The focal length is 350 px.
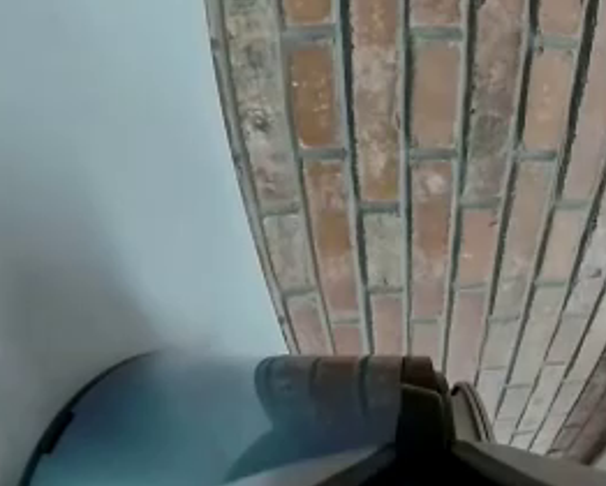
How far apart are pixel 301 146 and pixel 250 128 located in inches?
2.24

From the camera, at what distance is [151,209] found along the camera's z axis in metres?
0.273

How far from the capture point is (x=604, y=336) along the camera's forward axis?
16.00 inches

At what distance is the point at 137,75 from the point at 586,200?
1.491 feet

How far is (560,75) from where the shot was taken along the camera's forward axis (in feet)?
0.871

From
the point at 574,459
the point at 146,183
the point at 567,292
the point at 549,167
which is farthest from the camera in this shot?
the point at 574,459

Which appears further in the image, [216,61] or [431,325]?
[431,325]

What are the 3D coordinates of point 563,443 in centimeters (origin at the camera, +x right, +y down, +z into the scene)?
(57.6, 47.8, 58.5)

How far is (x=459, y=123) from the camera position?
320 millimetres

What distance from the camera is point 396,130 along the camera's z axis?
340mm

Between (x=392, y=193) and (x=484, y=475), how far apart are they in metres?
0.332

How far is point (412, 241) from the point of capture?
0.401 m

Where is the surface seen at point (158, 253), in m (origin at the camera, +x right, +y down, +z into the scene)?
(-0.111, 0.007, 0.279)

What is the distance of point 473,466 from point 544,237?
379mm

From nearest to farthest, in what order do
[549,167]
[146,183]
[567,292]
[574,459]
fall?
[146,183], [549,167], [567,292], [574,459]

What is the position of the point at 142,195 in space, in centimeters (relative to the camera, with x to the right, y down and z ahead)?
(-11.8, -3.5, 26.4)

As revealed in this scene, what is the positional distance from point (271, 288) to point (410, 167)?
0.244 metres

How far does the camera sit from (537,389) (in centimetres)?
49.9

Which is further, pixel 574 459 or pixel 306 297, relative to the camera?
pixel 574 459

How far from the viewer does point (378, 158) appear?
360 millimetres

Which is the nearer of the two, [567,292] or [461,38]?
[461,38]

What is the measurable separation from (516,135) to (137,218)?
348 mm

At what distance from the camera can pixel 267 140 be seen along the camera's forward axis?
379 millimetres
